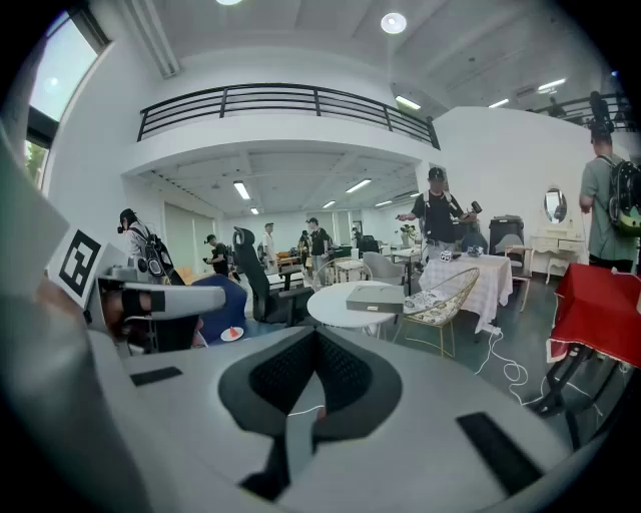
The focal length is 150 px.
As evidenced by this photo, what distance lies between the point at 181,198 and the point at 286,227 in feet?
11.830

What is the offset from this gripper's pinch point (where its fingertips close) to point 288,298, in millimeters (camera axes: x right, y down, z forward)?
(-203, 249, 906)

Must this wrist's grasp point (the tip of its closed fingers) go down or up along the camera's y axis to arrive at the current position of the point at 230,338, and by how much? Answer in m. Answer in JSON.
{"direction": "down", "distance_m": 0.471}

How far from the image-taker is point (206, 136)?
1.396 m

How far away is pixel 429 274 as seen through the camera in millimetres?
1259

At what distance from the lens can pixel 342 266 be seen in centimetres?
235.4

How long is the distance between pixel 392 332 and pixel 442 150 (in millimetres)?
4191

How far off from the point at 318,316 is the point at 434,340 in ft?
3.882

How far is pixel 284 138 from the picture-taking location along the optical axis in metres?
1.728

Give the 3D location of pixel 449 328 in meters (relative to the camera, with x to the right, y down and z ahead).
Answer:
(1.235, 0.702, 1.095)

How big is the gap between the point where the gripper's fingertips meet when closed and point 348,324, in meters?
0.473

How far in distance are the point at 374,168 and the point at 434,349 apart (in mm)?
4013

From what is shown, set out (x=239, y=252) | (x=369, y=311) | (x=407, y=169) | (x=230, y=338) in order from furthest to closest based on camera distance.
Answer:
1. (x=407, y=169)
2. (x=239, y=252)
3. (x=230, y=338)
4. (x=369, y=311)

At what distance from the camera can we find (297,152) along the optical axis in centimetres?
252.4

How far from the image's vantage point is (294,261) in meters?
5.915

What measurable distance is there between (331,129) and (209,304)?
102.87 inches

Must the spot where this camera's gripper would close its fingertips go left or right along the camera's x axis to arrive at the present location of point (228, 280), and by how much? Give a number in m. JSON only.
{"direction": "left", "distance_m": 0.669}

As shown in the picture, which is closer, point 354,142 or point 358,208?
point 354,142

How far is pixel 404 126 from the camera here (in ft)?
8.301

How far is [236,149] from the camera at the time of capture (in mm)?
1709

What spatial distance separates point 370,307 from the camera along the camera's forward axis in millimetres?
576

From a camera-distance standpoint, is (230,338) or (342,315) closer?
(342,315)

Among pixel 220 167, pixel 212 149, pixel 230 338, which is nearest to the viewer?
pixel 230 338

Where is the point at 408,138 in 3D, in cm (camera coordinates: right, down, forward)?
(177.2, -231.1, 233.2)

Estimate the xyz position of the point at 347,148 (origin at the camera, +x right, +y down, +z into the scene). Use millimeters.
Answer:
(446, -1705, 2135)

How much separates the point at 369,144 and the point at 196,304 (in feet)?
9.370
